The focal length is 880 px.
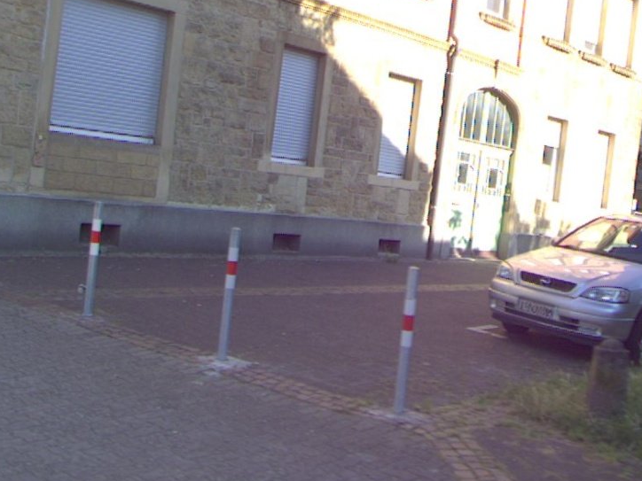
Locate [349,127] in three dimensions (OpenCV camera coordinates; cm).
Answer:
(52, -187, 1502)

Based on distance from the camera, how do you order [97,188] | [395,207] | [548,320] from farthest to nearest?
[395,207] → [97,188] → [548,320]

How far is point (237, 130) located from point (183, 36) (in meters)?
1.56

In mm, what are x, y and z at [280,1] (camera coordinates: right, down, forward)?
(-589, -3563, 13676)

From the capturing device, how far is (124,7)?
1220 cm

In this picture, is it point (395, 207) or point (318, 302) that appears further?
point (395, 207)

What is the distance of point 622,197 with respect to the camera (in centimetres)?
2158

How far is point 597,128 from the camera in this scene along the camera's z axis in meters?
20.4

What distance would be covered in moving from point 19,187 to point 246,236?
3.50m

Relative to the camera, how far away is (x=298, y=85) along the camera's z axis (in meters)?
14.4

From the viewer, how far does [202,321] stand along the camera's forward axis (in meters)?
8.73

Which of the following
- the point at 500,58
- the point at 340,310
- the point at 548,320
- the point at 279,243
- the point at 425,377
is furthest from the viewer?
the point at 500,58

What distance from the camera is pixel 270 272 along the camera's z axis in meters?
12.6

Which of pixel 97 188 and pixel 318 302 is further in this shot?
pixel 97 188

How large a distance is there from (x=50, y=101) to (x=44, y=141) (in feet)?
1.59

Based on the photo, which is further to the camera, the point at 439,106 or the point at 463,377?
the point at 439,106

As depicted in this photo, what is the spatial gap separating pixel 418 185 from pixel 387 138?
3.72 feet

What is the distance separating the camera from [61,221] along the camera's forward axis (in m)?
11.8

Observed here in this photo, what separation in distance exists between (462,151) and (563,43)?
372cm

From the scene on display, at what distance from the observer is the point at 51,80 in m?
11.5

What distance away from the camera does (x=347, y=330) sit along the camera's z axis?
911cm

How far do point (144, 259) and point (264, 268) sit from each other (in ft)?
5.47

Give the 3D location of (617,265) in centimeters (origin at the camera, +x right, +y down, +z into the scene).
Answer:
(311, 26, 887)
